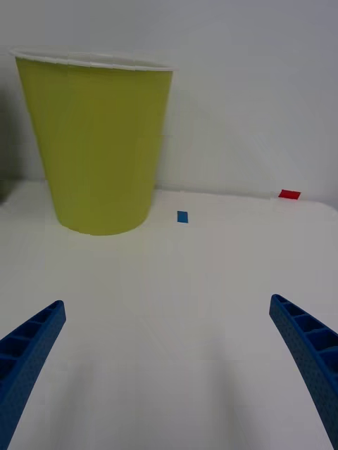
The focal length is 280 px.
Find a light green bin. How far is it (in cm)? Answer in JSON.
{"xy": [98, 138], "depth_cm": 32.6}
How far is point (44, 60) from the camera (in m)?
0.274
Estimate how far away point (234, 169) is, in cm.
55.8
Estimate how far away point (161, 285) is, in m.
0.345
